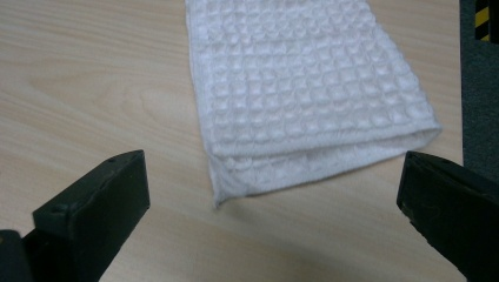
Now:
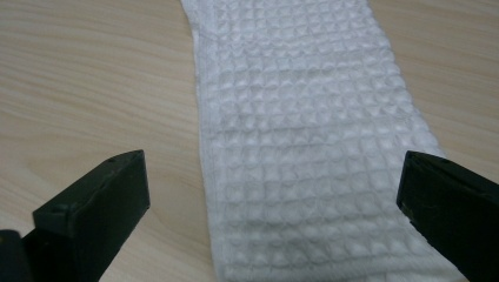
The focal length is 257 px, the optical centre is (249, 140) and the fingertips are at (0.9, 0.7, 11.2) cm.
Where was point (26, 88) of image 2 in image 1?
[27, 24]
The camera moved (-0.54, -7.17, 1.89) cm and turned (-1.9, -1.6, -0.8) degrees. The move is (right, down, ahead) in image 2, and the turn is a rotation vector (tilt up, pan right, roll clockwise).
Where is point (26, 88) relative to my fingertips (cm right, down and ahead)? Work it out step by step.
Same point in image 1: (27, 24)
Lens distortion: small
With the camera's turn undone = (27, 24) rotated by (1.9, 1.6, 0.8) degrees = (38, 13)
Parallax in y = 13 - 88 = -75 px
Pixels from centre = 13 - 140 = -127 px
Depth = (focal length * move down - pixels from centre * move ahead) / parallax = (257 * (-7.17) - (-127) * 1.89) / (-75) = (-1842.69 - (-240.03)) / (-75) = -1602.66 / (-75) = 21.4 cm
Right of the camera ~ -18.8 cm
Down from the camera ~ -4.4 cm
Offset = (right, down, depth) - fingertips = (-18.8, -4.4, 21.4) - (0.9, 0.7, 11.2) = (-19.7, -5.1, 10.2) cm
Would the fingertips close on that exact spot? no
